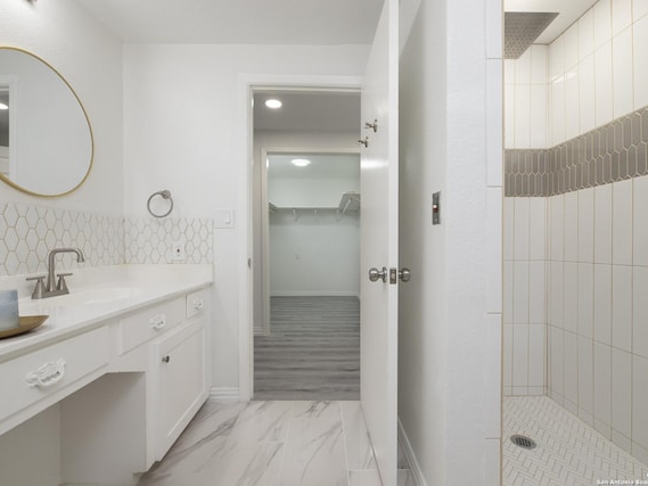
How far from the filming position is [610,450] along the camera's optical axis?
4.77ft

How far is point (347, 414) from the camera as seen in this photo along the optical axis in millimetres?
1850

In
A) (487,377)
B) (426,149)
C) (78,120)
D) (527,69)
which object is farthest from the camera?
(527,69)

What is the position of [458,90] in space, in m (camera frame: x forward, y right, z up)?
(0.93, 0.41, 0.47)

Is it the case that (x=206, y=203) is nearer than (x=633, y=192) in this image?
No

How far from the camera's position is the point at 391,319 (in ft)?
3.68

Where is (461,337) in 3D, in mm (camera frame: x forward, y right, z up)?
(944, 428, -293)

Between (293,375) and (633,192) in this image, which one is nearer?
(633,192)

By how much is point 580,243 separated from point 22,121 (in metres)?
2.86

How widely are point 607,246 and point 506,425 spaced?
1108 mm

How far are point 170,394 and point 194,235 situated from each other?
3.16ft

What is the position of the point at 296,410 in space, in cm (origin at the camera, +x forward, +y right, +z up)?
(191, -17, -104)

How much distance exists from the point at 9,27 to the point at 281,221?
5.23 m

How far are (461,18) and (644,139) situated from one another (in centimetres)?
113

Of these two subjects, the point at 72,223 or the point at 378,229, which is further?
the point at 72,223

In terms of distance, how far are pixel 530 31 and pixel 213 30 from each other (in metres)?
1.86

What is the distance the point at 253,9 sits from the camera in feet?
5.68

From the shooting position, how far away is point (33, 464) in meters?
1.23

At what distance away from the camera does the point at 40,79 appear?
1.46m

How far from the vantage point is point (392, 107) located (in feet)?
3.66

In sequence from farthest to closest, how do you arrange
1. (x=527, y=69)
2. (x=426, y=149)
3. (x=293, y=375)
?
(x=293, y=375)
(x=527, y=69)
(x=426, y=149)

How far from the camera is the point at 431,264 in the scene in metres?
1.11

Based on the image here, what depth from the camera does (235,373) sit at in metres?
2.03
